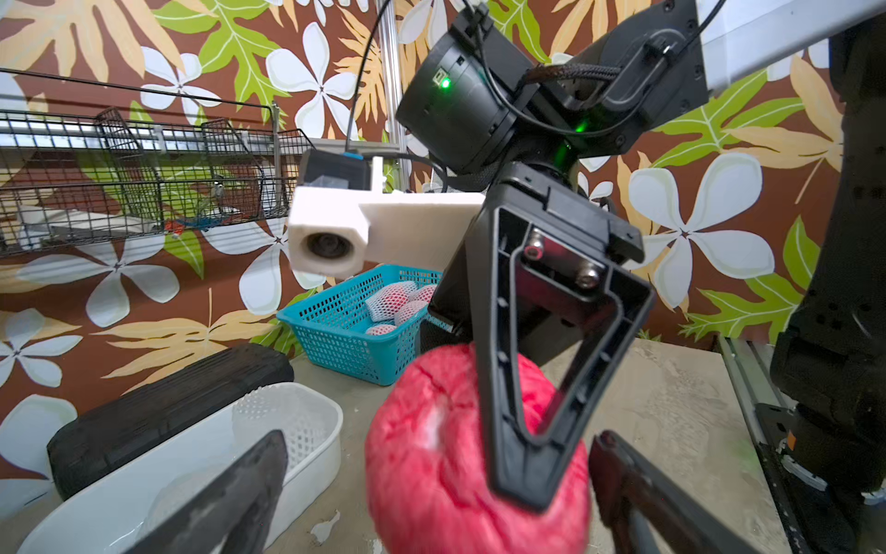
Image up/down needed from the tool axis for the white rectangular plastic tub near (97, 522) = down
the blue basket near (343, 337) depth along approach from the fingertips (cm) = 33.6
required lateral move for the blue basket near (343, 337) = left
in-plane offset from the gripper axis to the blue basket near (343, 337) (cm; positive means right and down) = (-15.6, 22.1)
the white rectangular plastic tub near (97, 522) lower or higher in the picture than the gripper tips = lower
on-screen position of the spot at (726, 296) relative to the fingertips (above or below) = above
